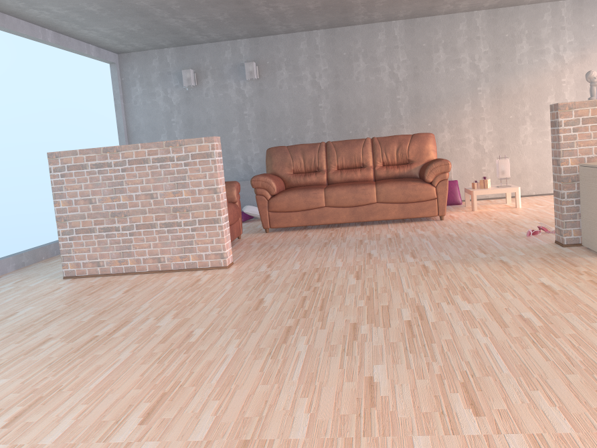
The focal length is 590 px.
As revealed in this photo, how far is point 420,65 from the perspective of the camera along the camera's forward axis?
310 inches

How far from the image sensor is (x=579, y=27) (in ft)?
24.9

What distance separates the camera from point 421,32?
783 centimetres

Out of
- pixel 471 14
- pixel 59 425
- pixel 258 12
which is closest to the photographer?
pixel 59 425

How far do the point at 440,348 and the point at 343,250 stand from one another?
259 cm

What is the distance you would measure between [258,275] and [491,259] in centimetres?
168

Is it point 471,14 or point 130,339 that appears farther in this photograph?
point 471,14

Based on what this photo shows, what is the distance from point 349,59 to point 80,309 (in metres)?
5.43

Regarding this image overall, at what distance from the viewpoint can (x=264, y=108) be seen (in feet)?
26.9

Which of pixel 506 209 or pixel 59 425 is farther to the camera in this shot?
pixel 506 209

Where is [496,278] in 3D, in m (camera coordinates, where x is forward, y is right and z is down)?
(3.68, 1.22, 0.33)

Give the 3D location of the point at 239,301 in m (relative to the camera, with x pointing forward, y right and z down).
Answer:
(3.67, -0.37, 0.48)

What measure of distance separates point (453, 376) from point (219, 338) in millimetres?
1205

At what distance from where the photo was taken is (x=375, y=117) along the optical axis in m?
8.04

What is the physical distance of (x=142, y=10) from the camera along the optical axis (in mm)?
6087

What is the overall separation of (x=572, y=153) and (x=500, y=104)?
3711mm

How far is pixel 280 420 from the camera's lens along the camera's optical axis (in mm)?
1993

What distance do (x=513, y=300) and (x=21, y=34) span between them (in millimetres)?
5460

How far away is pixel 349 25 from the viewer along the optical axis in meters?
7.89

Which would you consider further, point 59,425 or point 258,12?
point 258,12

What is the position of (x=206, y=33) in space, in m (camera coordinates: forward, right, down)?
(7.54, -1.18, -2.43)

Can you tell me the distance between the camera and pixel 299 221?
21.6ft

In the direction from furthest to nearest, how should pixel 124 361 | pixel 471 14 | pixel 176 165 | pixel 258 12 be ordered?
1. pixel 471 14
2. pixel 258 12
3. pixel 176 165
4. pixel 124 361
